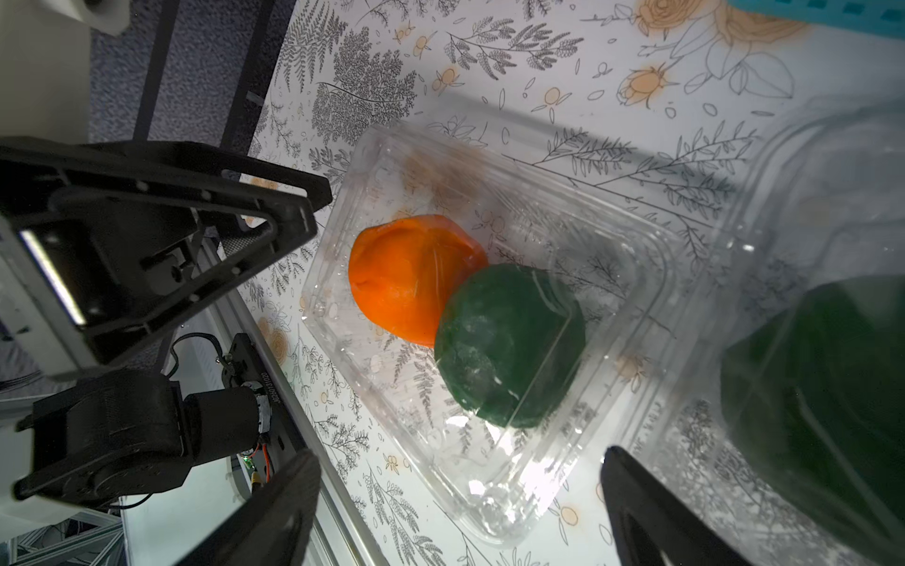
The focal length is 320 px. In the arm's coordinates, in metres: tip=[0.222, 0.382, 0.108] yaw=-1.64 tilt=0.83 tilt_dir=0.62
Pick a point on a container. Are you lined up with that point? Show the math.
Container: at (514, 489)
Spot straight below the gripper: (558, 406)
Error right in the picture: about -0.028 m
Error up in the picture: about -0.047 m
Picture right, in the arm's axes = (cos(yaw), sin(yaw)) = (cos(-1.64), sin(-1.64)) = (-0.069, -0.998)
Picture up, in the arm's axes = (-sin(yaw), cos(yaw)) = (0.998, -0.069)
Move = error right * picture right + error up * picture up = -0.028 * (-0.069, -0.998) + (-0.047) * (0.998, -0.069) = (-0.045, 0.031) m
Target = tip + move = (0.222, 0.382) + (-0.045, 0.031) = (0.177, 0.413) m
Length of the move = sqrt((-0.045)^2 + 0.031^2) = 0.055 m
Lined up (within 0.02 m)? 0.055 >= 0.02, so no
